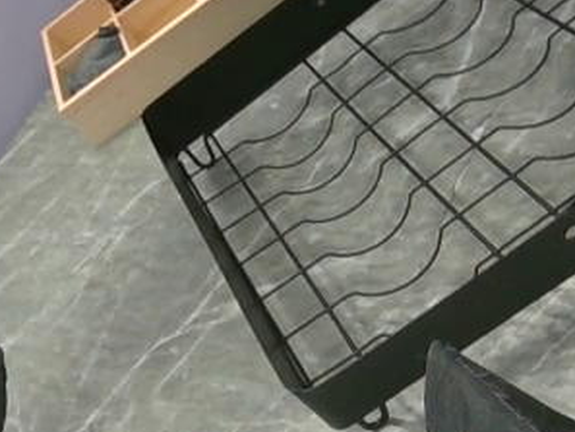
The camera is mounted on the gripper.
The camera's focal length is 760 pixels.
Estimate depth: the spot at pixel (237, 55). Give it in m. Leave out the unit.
0.556
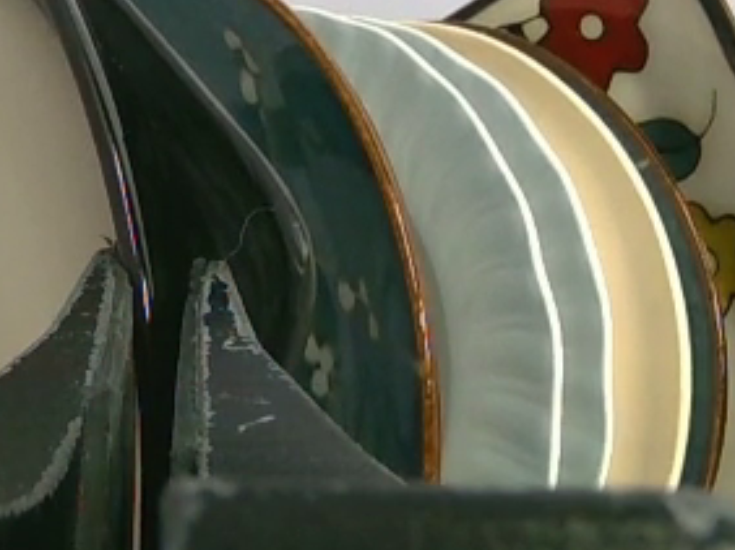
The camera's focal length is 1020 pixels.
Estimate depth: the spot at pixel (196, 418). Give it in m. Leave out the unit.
0.088
